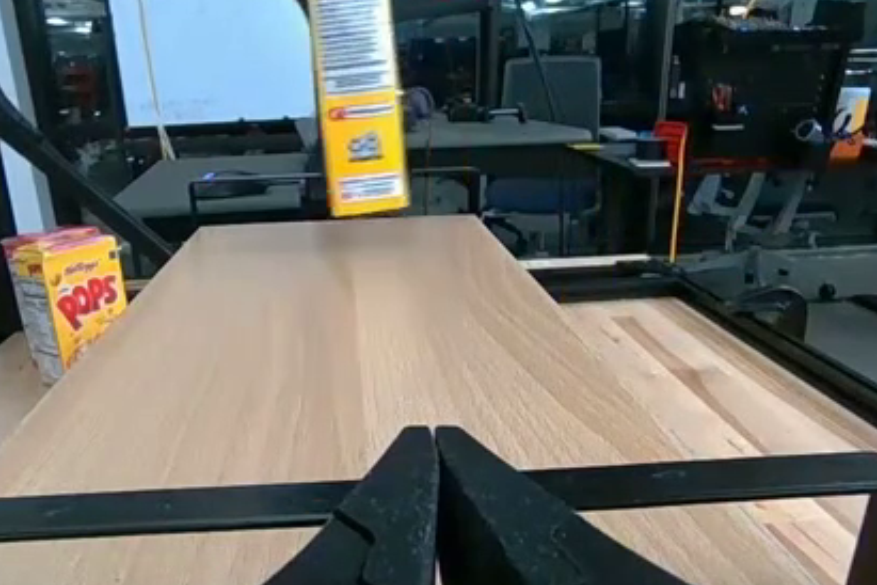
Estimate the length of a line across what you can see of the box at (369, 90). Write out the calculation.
Physical size ≈ 4.5 cm
Edges: (317, 95), (399, 88)
Apparent size = sqrt((399 - 317)^2 + (95 - 88)^2) = 82 px
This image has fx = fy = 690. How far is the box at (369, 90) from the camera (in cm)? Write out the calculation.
Depth = focal length * physical size / apparent size = 690 * 4.5 / 82 = 37.9 cm
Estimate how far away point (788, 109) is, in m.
2.253
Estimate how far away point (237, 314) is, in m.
0.312
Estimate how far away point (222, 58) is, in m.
3.162
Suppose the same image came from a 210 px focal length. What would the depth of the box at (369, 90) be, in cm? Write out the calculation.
Depth = focal length * physical size / apparent size = 210 * 4.5 / 82 = 11.5 cm
